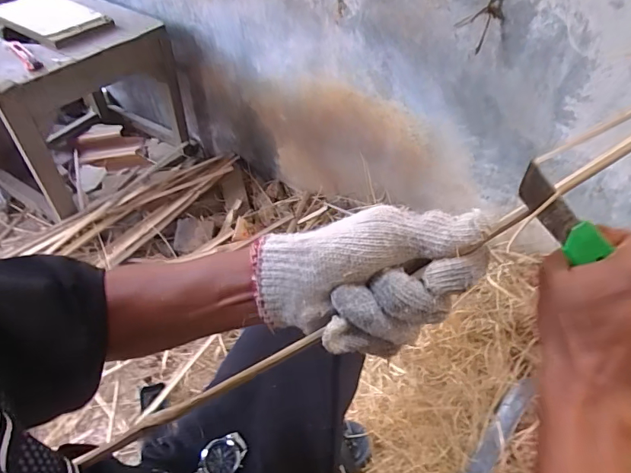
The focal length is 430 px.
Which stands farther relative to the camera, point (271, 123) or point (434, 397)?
point (271, 123)

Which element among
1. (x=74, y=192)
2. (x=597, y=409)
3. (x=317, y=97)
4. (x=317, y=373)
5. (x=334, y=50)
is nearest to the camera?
(x=597, y=409)

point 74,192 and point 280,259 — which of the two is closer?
point 280,259

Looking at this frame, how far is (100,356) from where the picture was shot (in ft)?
1.10

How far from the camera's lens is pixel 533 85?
0.76 m

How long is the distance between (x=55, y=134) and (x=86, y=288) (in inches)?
58.33

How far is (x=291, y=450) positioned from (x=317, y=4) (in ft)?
2.79

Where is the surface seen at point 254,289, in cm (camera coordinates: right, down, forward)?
(-4.0, 3.5, 28.3)

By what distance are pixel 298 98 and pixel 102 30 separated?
514 millimetres

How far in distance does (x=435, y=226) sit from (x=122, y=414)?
815 mm

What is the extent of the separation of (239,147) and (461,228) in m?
1.21

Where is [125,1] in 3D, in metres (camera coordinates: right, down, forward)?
(-0.546, -0.676, 1.275)

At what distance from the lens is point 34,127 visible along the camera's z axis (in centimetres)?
99.6

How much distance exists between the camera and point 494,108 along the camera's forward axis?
827mm

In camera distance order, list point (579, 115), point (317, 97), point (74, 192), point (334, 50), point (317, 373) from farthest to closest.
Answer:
point (74, 192) → point (317, 97) → point (334, 50) → point (579, 115) → point (317, 373)

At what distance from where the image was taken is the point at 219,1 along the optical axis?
1082 mm

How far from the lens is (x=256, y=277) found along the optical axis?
278mm

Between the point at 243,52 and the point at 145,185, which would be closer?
the point at 243,52

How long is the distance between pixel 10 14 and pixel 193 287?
4.340ft

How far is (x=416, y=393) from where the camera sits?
0.81 m

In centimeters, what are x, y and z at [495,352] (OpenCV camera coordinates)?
(34.9, 22.6, 82.4)

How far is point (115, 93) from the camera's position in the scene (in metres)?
1.61

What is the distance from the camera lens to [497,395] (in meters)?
0.75
